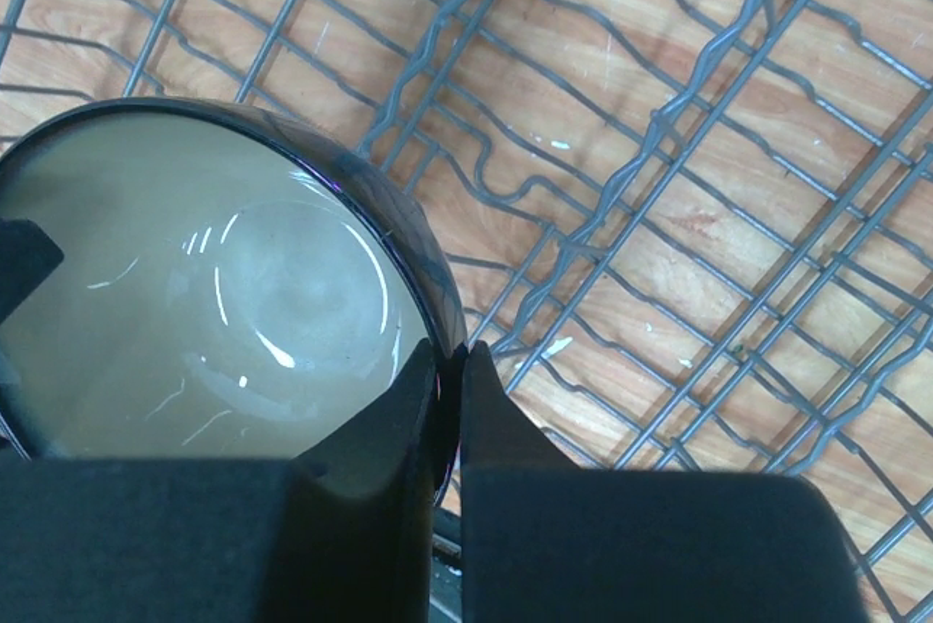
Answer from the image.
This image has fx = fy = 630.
The dish rack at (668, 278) is on the left or the right of the end effector?
right
What is the depth value of the dish rack (centimeters)? Roughly is fine.
31
